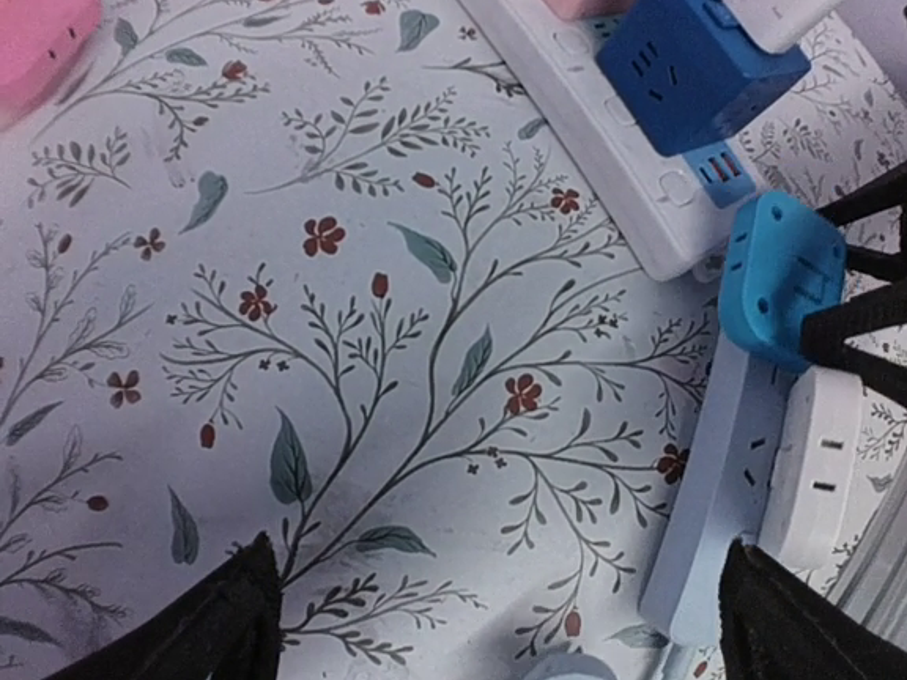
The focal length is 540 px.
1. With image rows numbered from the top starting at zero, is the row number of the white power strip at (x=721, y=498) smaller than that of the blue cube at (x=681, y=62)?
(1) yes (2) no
2
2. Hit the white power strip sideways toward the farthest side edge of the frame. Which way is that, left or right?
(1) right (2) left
2
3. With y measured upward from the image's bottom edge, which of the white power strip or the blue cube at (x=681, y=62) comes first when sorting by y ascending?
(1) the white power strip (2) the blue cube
1
